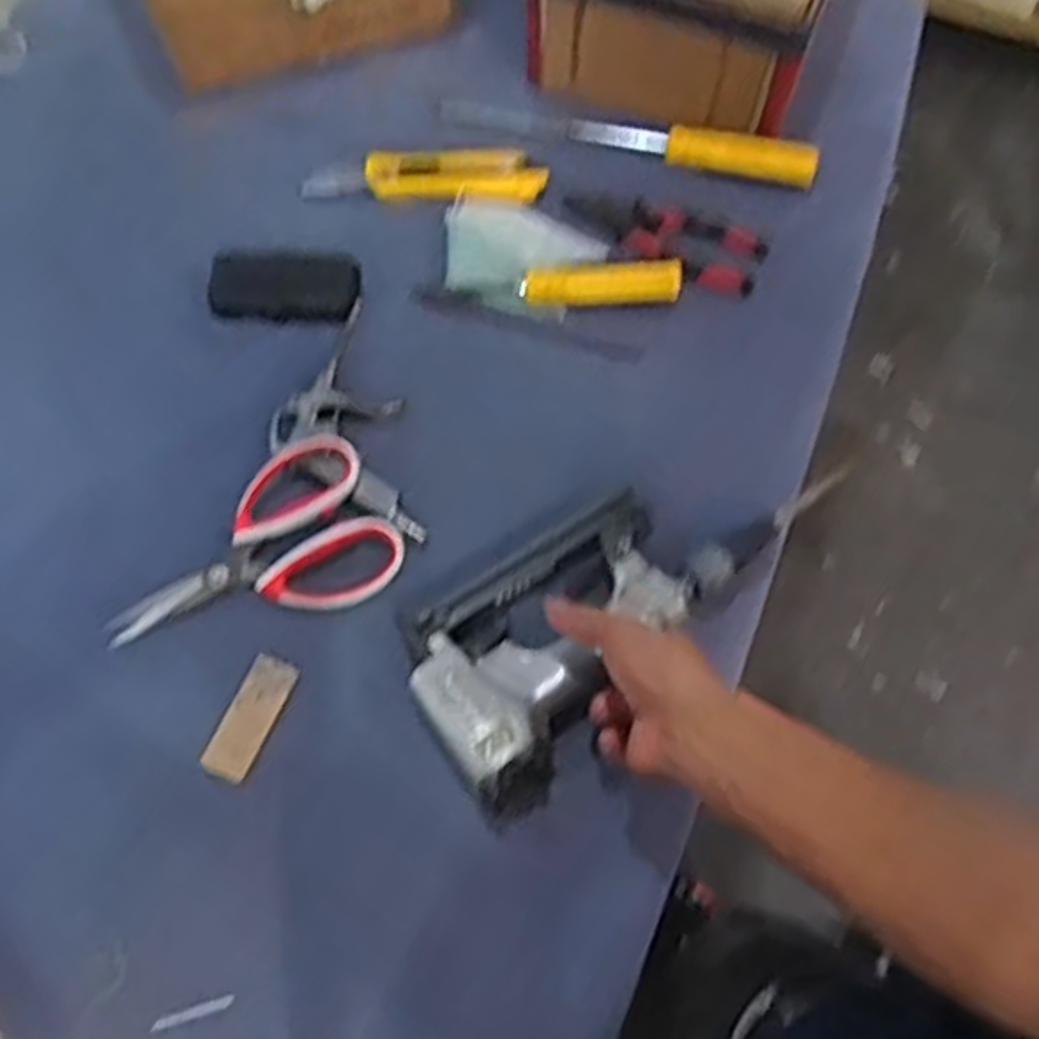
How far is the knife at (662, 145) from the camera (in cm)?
86.0
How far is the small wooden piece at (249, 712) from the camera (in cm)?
67.2
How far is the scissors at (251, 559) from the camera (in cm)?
71.2
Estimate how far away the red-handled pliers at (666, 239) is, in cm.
84.0
